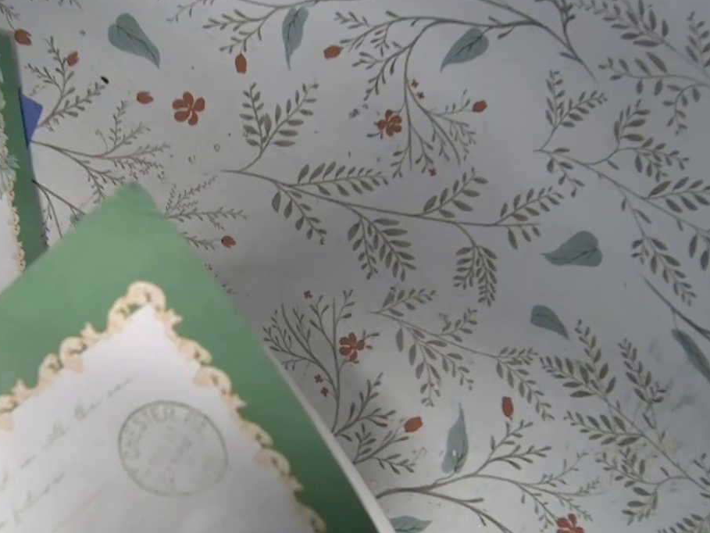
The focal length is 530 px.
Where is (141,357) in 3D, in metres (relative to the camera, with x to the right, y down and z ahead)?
(-0.037, 0.015, 0.085)

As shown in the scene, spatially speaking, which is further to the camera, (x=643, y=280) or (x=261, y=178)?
(x=643, y=280)

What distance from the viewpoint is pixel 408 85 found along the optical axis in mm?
313

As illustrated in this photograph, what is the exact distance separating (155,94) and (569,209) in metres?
0.229

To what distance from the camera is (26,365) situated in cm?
8.2

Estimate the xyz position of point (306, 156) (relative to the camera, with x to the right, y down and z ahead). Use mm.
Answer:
(-28, -54, 286)

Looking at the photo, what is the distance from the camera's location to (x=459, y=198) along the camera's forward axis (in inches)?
12.25

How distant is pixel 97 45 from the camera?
0.258 meters

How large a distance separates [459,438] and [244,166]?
17.1 cm

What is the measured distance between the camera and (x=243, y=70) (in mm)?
283

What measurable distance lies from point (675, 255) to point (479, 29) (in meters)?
0.157

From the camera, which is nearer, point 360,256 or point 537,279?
point 360,256

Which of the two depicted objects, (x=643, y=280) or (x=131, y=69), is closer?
(x=131, y=69)

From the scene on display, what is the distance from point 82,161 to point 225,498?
0.699 ft

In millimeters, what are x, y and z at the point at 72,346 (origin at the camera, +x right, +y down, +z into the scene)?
(-50, 13, 83)

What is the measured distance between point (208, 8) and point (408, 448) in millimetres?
238

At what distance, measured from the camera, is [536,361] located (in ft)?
1.016

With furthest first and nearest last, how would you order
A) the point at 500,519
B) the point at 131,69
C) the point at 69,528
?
the point at 500,519, the point at 131,69, the point at 69,528

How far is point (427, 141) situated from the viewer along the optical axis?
1.020 ft

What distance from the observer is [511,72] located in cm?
33.5

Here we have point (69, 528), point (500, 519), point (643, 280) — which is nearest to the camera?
point (69, 528)

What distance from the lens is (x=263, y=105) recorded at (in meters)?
0.283
